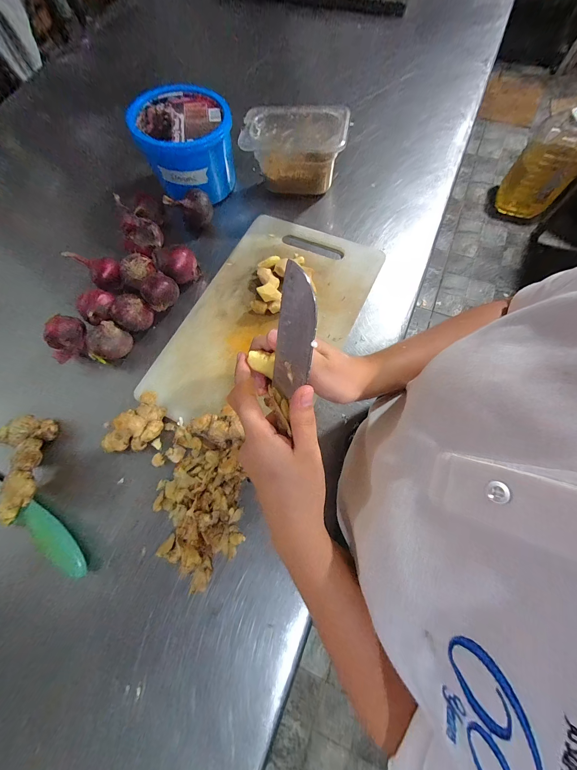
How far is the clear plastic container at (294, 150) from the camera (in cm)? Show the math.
Edges: (237, 141), (346, 141)
Physical size: about 19.7 cm
Size in the image = 346 - 237 = 109 px
Focal length: about 270 px
Distance from the camera = focal length * physical size / size in the image = 270 * 19.7 / 109 = 48.8 cm
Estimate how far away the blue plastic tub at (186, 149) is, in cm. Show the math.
Edges: (178, 84), (178, 199)
Physical size: about 21.1 cm
Size in the image = 199 - 84 = 115 px
Distance from the camera = focal length * physical size / size in the image = 270 * 21.1 / 115 = 49.5 cm
